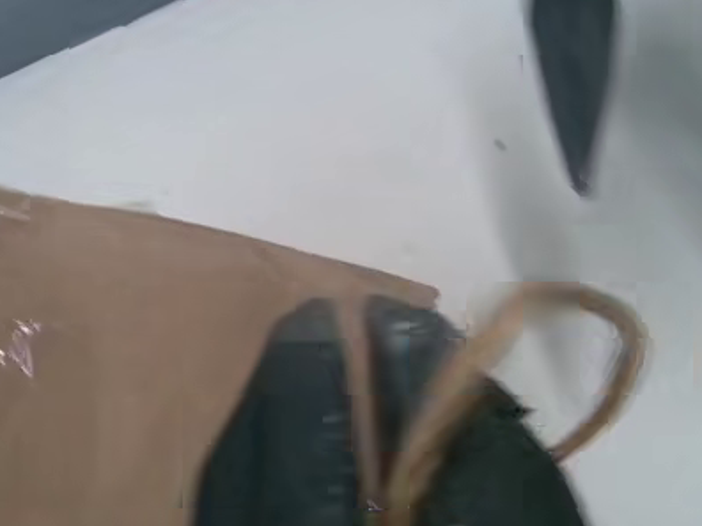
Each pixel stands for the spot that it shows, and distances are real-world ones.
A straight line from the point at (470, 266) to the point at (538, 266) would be 2.1 cm long.
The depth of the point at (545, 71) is 16.0 cm.
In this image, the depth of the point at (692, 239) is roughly 20.3 cm.
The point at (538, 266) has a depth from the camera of 21.6 cm.
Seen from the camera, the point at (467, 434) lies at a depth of 6.5 cm.
